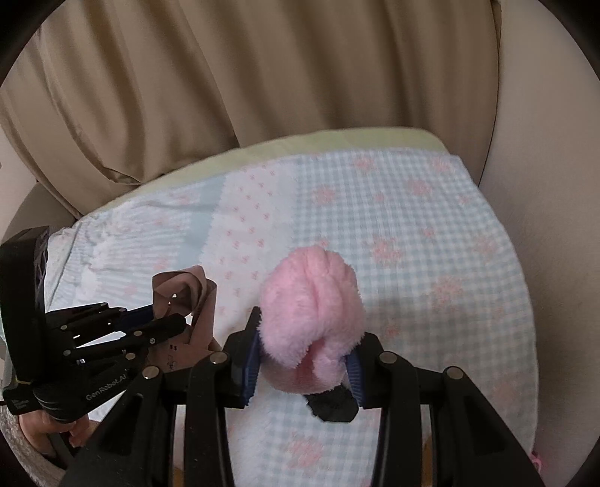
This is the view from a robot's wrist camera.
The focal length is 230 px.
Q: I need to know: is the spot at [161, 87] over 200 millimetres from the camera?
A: yes
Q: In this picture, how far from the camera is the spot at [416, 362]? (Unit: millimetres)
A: 222
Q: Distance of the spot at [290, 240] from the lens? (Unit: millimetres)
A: 369
